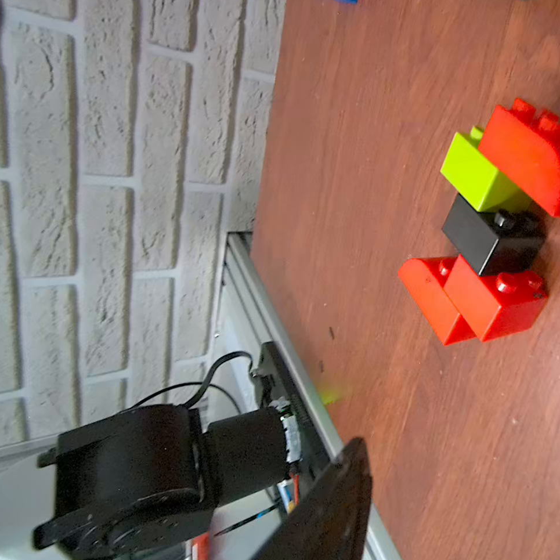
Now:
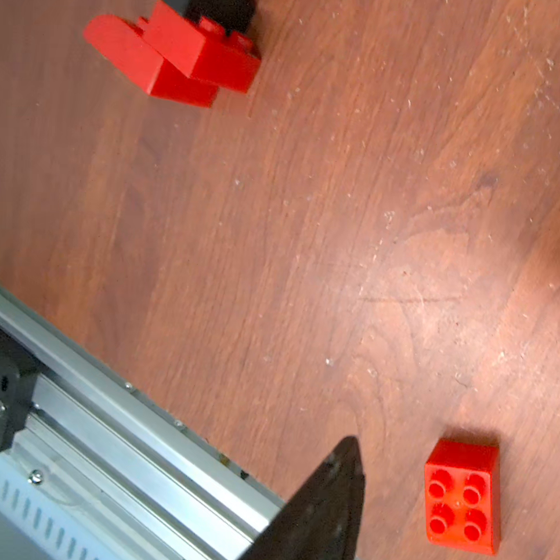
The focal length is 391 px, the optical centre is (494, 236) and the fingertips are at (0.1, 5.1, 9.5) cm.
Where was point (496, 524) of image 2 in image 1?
out of view
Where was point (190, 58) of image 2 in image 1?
[484, 321]
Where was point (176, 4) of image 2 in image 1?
[475, 262]
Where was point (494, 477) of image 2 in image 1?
out of view
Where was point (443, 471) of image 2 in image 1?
out of view
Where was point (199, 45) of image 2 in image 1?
[493, 310]
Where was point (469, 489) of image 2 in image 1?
out of view
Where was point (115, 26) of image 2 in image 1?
[421, 270]
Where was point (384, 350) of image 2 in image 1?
out of view
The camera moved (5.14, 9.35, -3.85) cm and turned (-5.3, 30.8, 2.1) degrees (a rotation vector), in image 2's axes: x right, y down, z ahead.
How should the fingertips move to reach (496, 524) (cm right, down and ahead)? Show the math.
Same point in image 1: out of view, so can't triangulate
Depth ≈ 18.4 cm
Right of the camera ≈ 0.1 cm
Down from the camera ≈ 12.6 cm
From the fingertips = (right, down, depth) − fingertips = (0.1, 12.6, 18.4) − (0.1, 5.1, 9.5) = (0.0, 7.5, 8.9) cm
Is that point where the fingertips would close? no
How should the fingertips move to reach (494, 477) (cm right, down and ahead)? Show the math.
Same point in image 1: out of view, so can't triangulate
Depth ≈ 18.1 cm
Right of the camera ≈ 0.0 cm
Down from the camera ≈ 10.4 cm
From the fingertips = (right, down, depth) − fingertips = (0.0, 10.4, 18.1) − (0.1, 5.1, 9.5) = (-0.1, 5.3, 8.6) cm
Is that point where the fingertips would close? no
